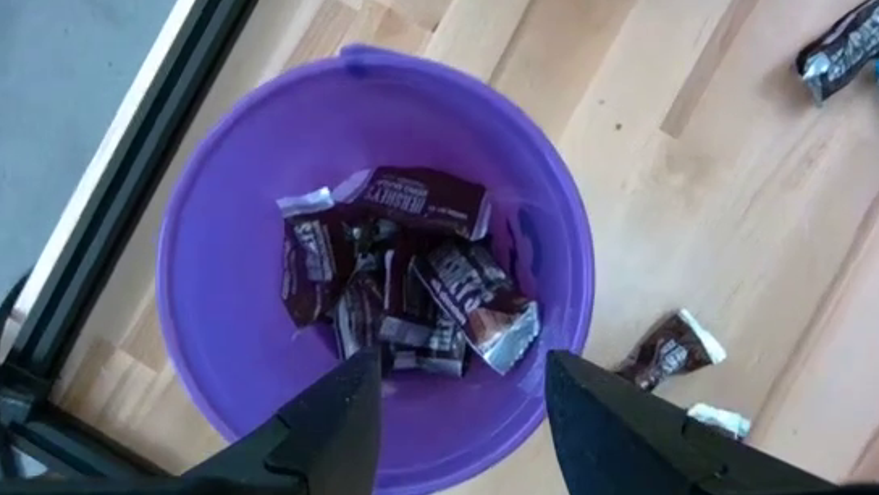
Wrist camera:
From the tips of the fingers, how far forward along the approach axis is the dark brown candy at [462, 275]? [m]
0.118 meters
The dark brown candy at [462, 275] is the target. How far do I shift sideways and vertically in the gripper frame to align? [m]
0.009 meters to the right / 0.020 meters down
